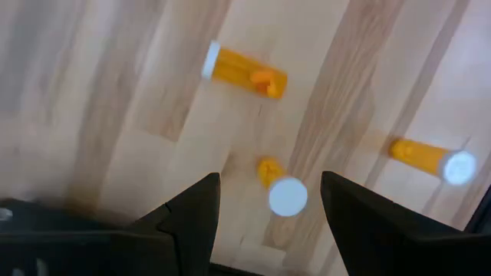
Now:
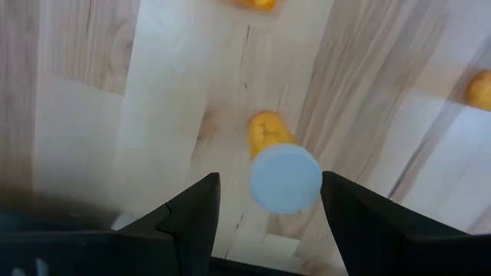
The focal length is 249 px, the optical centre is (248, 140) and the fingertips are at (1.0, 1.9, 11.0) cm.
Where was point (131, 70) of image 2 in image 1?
[185, 128]
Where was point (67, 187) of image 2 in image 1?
[123, 205]
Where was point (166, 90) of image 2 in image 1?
[205, 141]
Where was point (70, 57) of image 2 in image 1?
[147, 117]
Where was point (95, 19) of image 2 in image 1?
[167, 96]
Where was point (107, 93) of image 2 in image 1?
[166, 141]
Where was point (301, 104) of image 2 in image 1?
[291, 153]
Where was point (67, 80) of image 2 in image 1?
[142, 131]
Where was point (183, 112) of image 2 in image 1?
[214, 155]
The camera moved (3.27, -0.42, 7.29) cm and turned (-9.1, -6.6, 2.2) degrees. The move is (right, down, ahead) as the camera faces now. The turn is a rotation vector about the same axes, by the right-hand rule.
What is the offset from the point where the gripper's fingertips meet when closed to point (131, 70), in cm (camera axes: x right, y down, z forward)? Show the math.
Same point in image 1: (185, 128)
Lens distortion: small
Corrected for the turn = (185, 128) rotated by (9.1, 6.6, -2.2) degrees = (213, 90)
Shift in x = 213 - 131 = 82 px
Pixels from centre = 213 - 248 = -35 px
Depth = (focal length · move right - pixels from centre · move ahead) / shift = (249 · 3.27 - (-35) · 7.29) / 82 = (814.23 - (-255.15)) / 82 = 1069.38 / 82 = 13.0 cm
Right of the camera = (x - centre x) · depth / focal length = (131 - 248) · 13.0 / 249 = -6.1 cm
Down from the camera = (y - centre y) · depth / focal length = (70 - 140) · 13.0 / 249 = -3.7 cm
From the fingertips = (right, down, depth) - fingertips = (-6.1, -3.7, 13.0) - (1.0, 1.9, 11.0) = (-7.1, -5.6, 2.0) cm
Between the fingers? no
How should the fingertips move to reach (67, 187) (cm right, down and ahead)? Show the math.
Same point in image 1: (123, 205)
Lens distortion: small
Corrected for the turn = (123, 205) rotated by (9.1, 6.6, -2.2) degrees = (162, 166)
Shift in x = 162 - 67 = 95 px
Pixels from centre = 162 - 248 = -86 px
Depth = (focal length · move right - pixels from centre · move ahead) / shift = (249 · 3.27 - (-86) · 7.29) / 95 = (814.23 - (-626.94)) / 95 = 1441.17 / 95 = 15.2 cm
Right of the camera = (x - centre x) · depth / focal length = (67 - 248) · 15.2 / 249 = -11.0 cm
Down from the camera = (y - centre y) · depth / focal length = (187 - 140) · 15.2 / 249 = 2.9 cm
From the fingertips = (right, down, depth) - fingertips = (-11.0, 2.9, 15.2) - (1.0, 1.9, 11.0) = (-12.0, 1.0, 4.2) cm
Between the fingers? no
